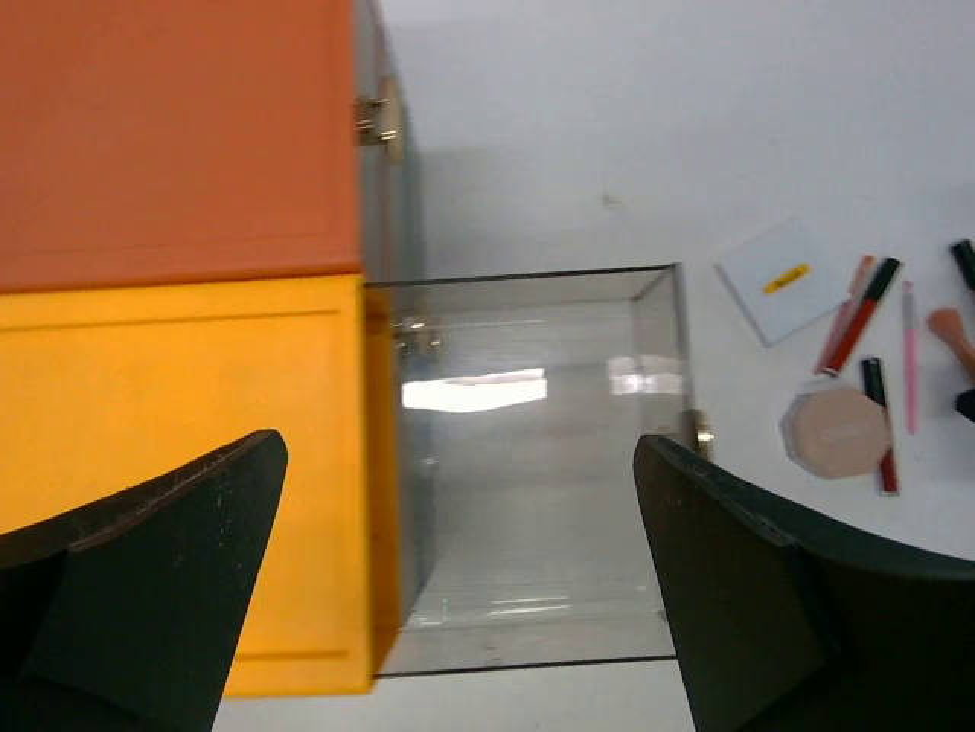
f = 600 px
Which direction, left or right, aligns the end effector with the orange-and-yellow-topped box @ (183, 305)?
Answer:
left
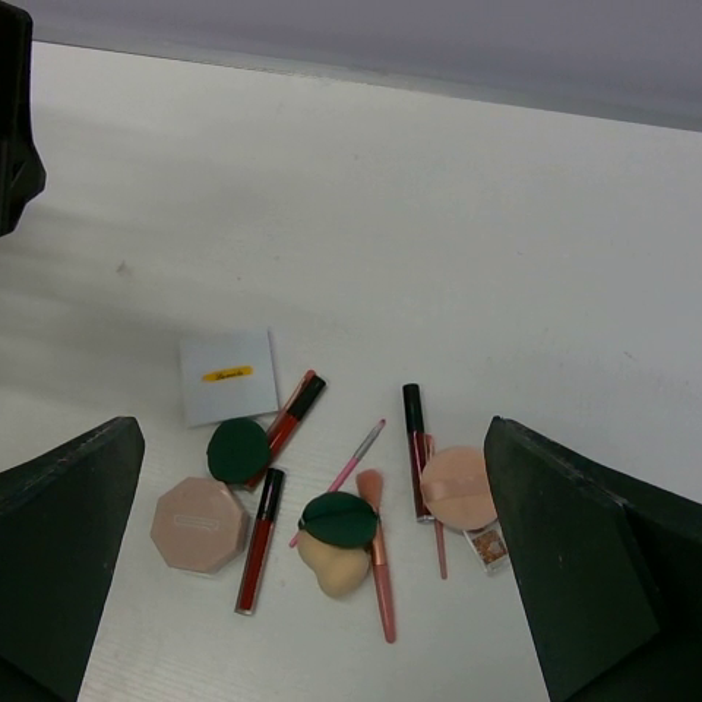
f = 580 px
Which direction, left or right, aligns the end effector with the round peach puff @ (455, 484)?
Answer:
right
